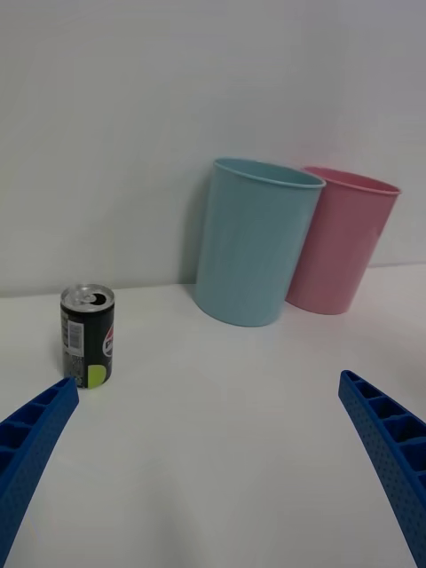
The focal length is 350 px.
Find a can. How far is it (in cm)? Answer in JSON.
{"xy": [89, 336], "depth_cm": 34.3}
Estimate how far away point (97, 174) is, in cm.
48.2
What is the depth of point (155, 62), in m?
0.445
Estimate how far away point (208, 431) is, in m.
0.344
